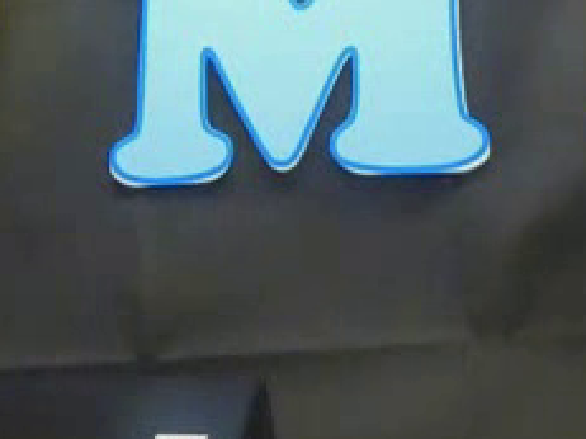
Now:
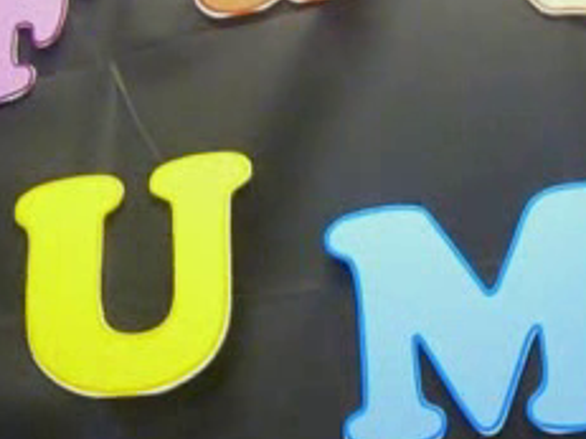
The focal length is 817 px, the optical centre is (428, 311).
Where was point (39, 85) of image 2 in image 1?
out of view
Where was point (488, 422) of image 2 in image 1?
[282, 155]
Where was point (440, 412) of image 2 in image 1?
[225, 140]
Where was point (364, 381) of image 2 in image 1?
[138, 101]
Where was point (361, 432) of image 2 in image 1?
[129, 161]
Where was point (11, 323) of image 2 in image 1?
out of view
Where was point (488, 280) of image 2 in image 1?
out of view
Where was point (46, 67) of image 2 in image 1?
out of view
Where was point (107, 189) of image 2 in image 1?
out of view
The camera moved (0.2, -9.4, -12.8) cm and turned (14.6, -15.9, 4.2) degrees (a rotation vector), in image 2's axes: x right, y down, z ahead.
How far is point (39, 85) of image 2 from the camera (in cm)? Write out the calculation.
Match in image 1: out of view, so can't triangulate
Depth by eye ≈ 100.3 cm
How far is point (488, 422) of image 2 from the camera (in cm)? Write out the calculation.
Match in image 1: (282, 155)
Lens distortion: too large to triangulate
Depth by eye ≈ 83.4 cm
